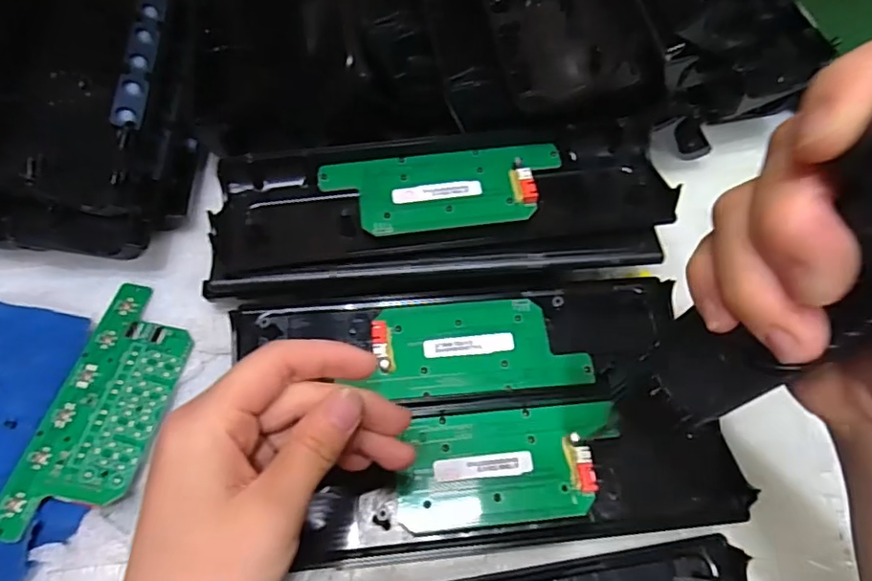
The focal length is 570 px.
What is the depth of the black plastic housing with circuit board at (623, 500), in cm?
28.5
